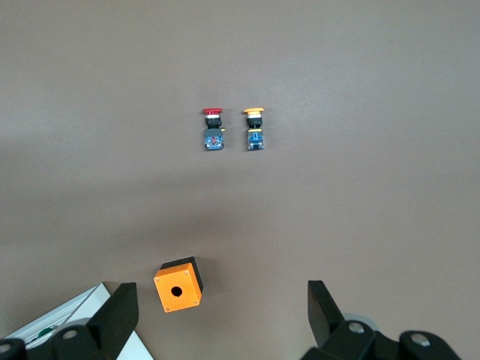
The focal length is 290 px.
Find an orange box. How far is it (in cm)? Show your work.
Pixel: (177, 280)
Edge pixels: (173, 262), (184, 307)
Apparent span = sqrt((184 - 173)**2 + (307 - 262)**2) = 46 px
Real span ~ 9.4 cm
Distance from the camera = focal length * real span / apparent span = 290 * 9.4 / 46 = 59.3 cm
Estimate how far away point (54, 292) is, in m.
0.637
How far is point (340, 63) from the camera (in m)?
0.548
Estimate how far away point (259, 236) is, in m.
0.609
